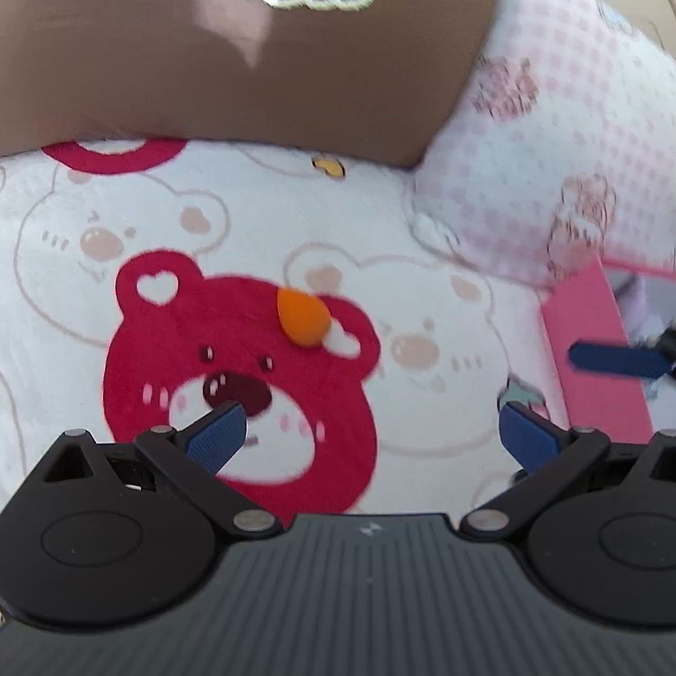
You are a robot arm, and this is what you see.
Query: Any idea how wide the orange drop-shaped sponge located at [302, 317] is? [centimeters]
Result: The orange drop-shaped sponge located at [302, 317] is approximately 4.4cm in width.
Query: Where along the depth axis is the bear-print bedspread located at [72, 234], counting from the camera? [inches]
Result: The bear-print bedspread located at [72, 234] sits 11.6in from the camera.
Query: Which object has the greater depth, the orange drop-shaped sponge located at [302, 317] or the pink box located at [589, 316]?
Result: For the orange drop-shaped sponge located at [302, 317] versus the pink box located at [589, 316], the deeper object is the pink box.
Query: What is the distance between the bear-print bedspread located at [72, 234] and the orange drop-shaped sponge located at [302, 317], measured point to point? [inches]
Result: Measured in 3D, the distance from the bear-print bedspread located at [72, 234] to the orange drop-shaped sponge located at [302, 317] is 9.6in.
